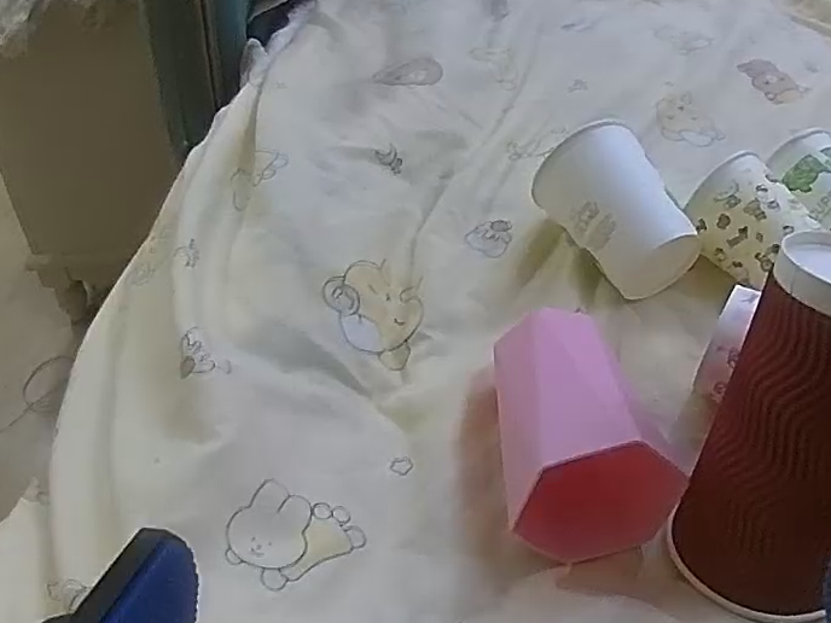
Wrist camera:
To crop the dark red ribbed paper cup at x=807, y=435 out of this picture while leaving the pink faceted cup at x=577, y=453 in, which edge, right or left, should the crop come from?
right

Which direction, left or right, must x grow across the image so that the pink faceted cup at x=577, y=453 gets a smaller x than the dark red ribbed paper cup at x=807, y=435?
right

